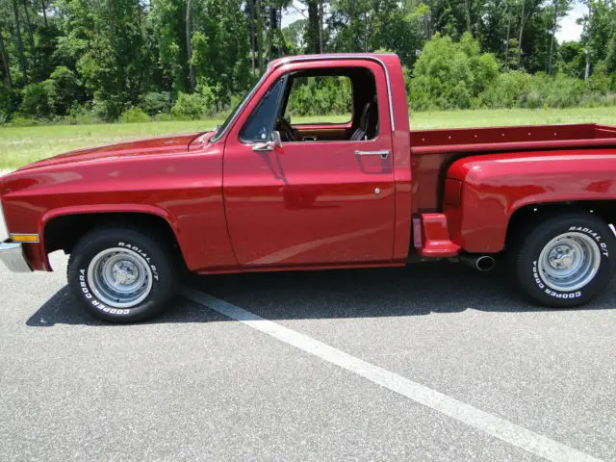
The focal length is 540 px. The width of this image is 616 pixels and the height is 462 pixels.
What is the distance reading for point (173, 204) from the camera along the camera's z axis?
3975 millimetres

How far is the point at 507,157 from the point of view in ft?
13.4

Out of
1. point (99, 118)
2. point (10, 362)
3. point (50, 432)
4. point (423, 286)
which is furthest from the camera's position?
point (99, 118)

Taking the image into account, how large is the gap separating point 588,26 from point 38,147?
7025cm

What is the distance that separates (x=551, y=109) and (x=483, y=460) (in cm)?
3647

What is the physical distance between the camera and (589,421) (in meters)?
2.88

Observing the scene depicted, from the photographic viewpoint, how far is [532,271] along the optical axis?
4270 mm

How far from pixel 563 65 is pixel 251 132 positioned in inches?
3011

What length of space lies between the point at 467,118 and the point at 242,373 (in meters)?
26.6

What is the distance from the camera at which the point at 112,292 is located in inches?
170

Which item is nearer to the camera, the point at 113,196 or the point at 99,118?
the point at 113,196

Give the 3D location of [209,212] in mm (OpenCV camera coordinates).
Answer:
(-728, -138, 3998)

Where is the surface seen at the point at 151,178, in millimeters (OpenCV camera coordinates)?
(-1145, -384, 3967)

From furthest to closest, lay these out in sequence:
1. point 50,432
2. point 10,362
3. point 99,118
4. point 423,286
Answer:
point 99,118 → point 423,286 → point 10,362 → point 50,432

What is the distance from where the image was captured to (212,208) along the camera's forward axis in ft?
13.1

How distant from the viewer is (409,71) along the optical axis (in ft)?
176

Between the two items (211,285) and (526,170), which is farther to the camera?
(211,285)

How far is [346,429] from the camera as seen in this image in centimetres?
286

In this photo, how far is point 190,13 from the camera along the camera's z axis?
48.1 m

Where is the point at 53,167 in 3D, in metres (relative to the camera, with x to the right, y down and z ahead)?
(-1.90, -0.47, 4.04)

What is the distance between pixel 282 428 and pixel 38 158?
48.7ft

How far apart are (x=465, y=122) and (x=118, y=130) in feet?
57.6

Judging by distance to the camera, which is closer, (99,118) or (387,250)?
(387,250)
